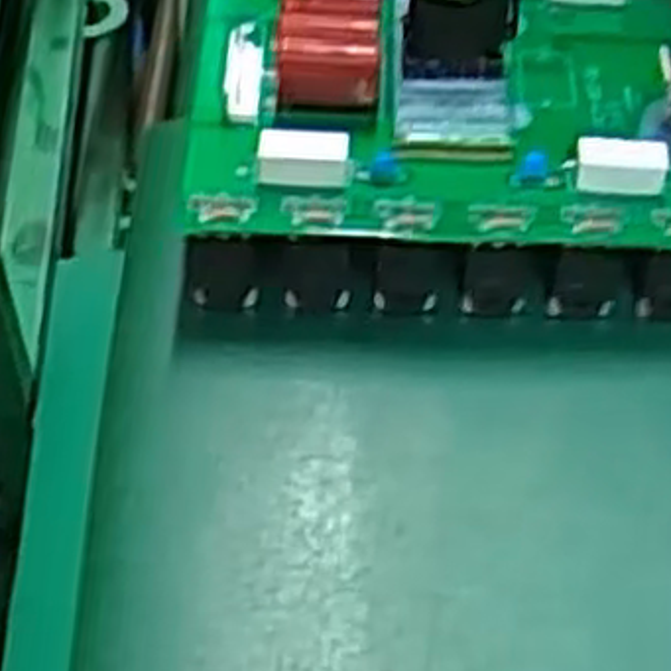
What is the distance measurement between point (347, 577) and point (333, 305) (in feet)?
0.27

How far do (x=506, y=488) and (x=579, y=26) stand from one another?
0.501 ft

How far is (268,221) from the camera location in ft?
1.15

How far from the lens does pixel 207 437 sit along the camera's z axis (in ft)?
1.12

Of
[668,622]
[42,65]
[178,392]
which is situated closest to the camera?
[668,622]

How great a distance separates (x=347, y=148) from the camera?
14.19 inches

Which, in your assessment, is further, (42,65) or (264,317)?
(42,65)

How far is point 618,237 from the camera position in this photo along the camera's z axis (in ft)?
1.16

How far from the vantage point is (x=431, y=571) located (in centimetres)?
31.9

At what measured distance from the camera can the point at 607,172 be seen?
358 millimetres

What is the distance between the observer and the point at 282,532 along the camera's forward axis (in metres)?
0.32

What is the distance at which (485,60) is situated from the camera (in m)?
0.38

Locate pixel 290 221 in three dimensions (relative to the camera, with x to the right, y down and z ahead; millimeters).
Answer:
(-11, -28, 358)

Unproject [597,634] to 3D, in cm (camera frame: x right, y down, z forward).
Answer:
(5.8, 6.6, 30.9)

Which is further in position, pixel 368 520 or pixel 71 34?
pixel 71 34

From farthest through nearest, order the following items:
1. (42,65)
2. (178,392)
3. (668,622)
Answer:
(42,65) > (178,392) > (668,622)

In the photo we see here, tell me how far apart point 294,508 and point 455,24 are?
0.13 meters

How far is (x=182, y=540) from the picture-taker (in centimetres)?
32.5

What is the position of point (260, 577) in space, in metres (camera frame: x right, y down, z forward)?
(-0.017, 0.054, 0.314)

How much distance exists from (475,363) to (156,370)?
8.1 centimetres

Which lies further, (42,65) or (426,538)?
(42,65)

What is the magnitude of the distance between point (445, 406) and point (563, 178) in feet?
0.21
